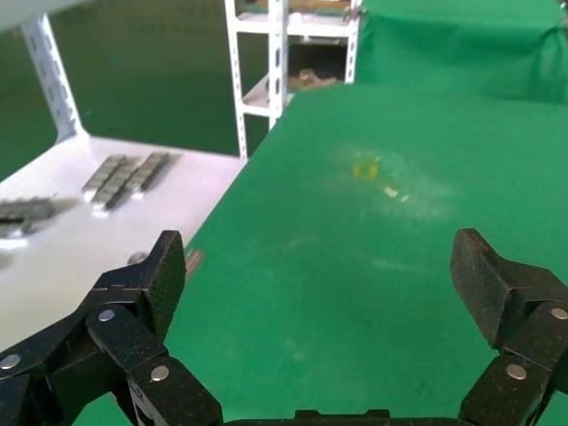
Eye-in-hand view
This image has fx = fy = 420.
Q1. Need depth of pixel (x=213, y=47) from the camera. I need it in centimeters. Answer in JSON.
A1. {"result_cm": 323.6}

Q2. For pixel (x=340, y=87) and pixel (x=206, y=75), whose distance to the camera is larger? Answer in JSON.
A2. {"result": "pixel (x=206, y=75)"}

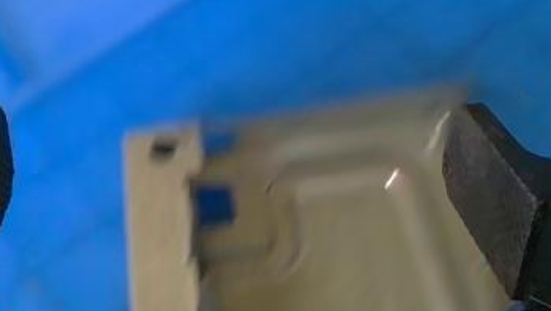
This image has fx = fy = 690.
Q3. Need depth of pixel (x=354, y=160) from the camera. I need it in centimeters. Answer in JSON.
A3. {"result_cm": 24.2}

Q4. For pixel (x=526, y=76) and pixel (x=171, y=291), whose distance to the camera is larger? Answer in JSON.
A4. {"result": "pixel (x=526, y=76)"}

